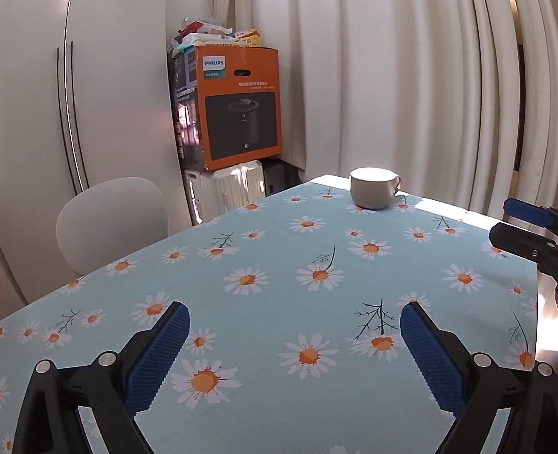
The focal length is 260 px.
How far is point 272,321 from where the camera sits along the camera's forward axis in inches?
10.99

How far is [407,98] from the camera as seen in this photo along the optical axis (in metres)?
0.78

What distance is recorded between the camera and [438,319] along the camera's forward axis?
0.24 meters

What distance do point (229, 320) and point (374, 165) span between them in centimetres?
89.3

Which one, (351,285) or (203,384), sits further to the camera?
(351,285)

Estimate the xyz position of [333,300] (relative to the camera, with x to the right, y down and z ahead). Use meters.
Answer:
(0.065, 0.087, 0.302)

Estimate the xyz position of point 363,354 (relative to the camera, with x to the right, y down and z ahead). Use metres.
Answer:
(0.081, 0.124, 0.225)

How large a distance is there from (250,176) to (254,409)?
3.429ft

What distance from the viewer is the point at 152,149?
1073 millimetres

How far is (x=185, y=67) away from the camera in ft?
2.96

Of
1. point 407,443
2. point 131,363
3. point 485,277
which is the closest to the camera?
point 131,363

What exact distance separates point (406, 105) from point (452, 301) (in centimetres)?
77.9

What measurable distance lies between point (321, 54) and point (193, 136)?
65.0 cm

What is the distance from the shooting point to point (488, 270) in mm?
301

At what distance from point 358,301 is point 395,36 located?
927 millimetres

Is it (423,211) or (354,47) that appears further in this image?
(354,47)

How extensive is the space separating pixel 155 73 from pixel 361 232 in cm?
112.6

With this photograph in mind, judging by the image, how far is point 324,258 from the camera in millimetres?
381

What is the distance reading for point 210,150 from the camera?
101.5cm

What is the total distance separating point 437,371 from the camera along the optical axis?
0.07m

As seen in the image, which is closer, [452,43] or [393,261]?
[393,261]

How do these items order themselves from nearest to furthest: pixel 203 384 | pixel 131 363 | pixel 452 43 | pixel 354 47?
pixel 131 363 < pixel 203 384 < pixel 452 43 < pixel 354 47

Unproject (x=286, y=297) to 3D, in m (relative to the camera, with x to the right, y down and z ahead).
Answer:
(0.008, 0.086, 0.313)
